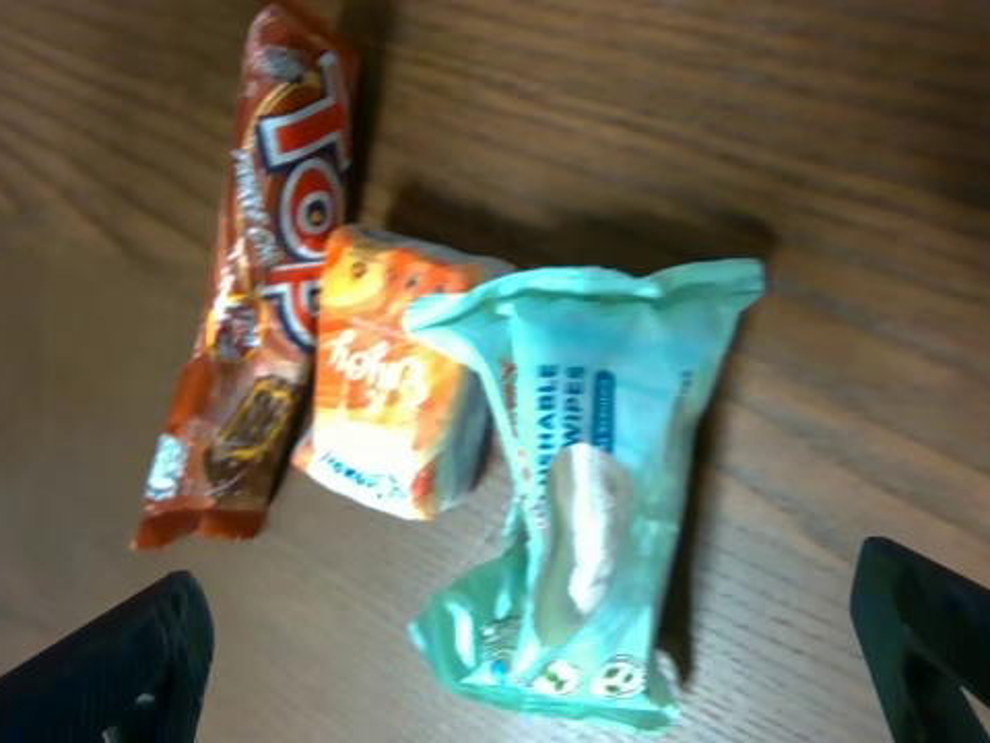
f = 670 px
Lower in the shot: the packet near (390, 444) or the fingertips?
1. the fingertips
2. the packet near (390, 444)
1. the fingertips
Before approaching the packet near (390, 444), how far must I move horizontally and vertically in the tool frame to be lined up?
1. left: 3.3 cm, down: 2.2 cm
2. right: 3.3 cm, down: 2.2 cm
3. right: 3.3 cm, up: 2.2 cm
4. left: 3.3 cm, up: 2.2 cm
1. left: 3.3 cm, down: 2.2 cm
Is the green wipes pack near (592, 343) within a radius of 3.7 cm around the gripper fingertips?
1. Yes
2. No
2. No
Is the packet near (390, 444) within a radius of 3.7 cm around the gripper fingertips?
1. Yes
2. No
2. No
